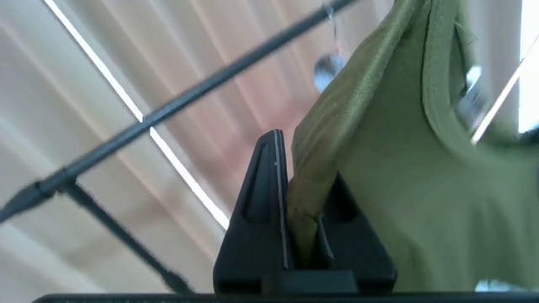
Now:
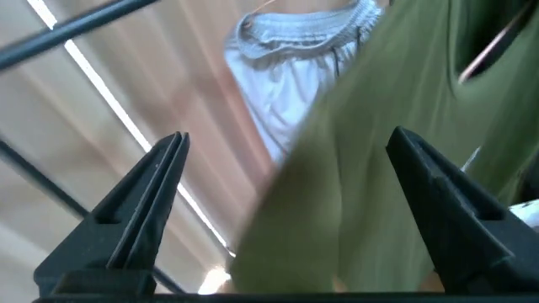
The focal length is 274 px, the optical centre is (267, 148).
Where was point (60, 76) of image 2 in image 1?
[135, 145]
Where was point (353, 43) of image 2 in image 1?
hidden
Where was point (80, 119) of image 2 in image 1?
[150, 180]
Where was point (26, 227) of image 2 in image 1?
[105, 279]
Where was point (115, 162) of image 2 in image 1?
[178, 215]
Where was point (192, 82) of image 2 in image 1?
[244, 138]
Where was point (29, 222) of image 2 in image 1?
[107, 274]
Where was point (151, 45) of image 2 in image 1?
[208, 111]
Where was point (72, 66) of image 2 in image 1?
[145, 136]
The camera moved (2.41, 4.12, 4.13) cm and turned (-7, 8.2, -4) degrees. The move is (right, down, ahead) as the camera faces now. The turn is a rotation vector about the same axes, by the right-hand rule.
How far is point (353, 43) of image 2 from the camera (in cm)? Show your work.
Same point in image 1: hidden, so can't triangulate
Estimated depth ≈ 47.6 cm
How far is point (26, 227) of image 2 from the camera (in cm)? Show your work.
Same point in image 1: (105, 279)
Lens distortion: small
With the camera's turn undone = (105, 279) rotated by (7, -8.2, 4) degrees = (48, 238)
Shift in x = 48 − 26 = 22 px
Pixels from centre = 48 − 267 = -219 px
Depth = (focal length × move right − pixels from centre × move ahead) / shift = (274 × 2.41 − (-219) × 4.13) / 22 = (660.34 − (-904.47)) / 22 = 1564.81 / 22 = 71.1 cm
